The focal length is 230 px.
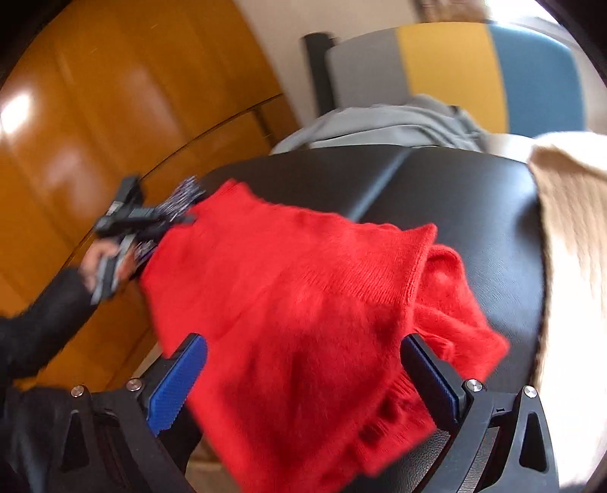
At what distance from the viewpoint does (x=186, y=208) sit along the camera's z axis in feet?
1.675

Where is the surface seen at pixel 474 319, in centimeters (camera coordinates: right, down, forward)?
(13.0, 4.1, 13.8)

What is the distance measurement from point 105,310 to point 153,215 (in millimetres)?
979

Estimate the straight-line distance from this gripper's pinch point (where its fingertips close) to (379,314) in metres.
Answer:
0.053

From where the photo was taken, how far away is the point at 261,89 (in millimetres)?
1123

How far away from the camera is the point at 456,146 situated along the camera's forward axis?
51.3 cm

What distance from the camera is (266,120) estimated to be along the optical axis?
3.966 feet

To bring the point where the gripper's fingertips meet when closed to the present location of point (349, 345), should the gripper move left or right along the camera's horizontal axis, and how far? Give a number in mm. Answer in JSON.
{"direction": "right", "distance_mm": 30}

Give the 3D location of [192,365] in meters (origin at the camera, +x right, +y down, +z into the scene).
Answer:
(-0.052, 0.047, 0.094)

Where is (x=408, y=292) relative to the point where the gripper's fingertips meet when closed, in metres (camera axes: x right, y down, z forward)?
(0.070, -0.018, 0.017)

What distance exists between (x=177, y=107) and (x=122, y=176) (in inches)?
16.68

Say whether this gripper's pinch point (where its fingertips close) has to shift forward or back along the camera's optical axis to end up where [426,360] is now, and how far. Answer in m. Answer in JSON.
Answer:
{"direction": "back", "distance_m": 0.046}

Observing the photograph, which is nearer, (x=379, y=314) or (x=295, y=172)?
(x=379, y=314)

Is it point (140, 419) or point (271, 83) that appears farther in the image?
point (271, 83)

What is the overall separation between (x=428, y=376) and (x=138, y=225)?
0.402 m

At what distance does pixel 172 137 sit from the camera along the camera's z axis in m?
0.869

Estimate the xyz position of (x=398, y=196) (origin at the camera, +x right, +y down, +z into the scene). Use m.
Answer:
(0.130, -0.093, 0.290)

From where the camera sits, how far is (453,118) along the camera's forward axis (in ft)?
1.711

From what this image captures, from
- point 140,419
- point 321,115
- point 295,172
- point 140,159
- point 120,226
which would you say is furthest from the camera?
point 321,115

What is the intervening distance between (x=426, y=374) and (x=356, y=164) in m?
0.401

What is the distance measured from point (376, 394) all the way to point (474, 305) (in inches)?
4.18

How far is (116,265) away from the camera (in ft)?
0.919

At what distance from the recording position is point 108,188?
2.346 feet

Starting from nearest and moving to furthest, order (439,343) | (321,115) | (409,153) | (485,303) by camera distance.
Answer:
(439,343), (485,303), (409,153), (321,115)

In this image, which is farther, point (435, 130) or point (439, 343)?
point (435, 130)

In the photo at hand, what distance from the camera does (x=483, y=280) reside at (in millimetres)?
164

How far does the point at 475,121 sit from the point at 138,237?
102.2 cm
